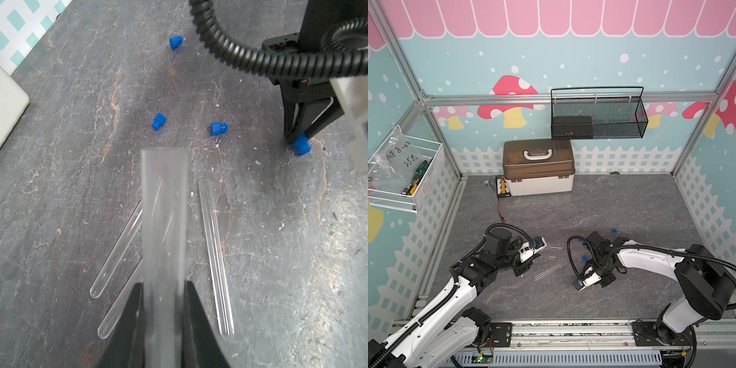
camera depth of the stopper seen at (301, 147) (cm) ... 25
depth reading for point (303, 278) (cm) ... 22
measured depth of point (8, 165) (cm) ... 32
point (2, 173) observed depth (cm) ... 32
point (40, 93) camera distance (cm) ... 38
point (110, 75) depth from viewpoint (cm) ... 37
